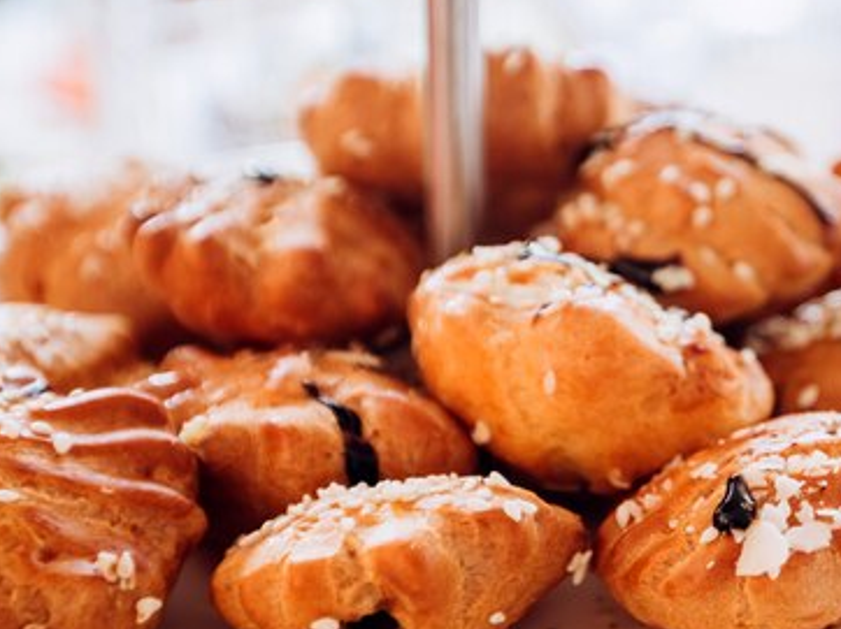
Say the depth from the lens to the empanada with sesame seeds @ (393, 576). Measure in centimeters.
34.4
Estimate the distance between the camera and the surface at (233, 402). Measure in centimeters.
37.9
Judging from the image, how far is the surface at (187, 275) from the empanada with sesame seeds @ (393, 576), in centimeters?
8.3
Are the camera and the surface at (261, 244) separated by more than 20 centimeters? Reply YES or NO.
YES
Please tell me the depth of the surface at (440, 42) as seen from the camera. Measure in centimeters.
38.0
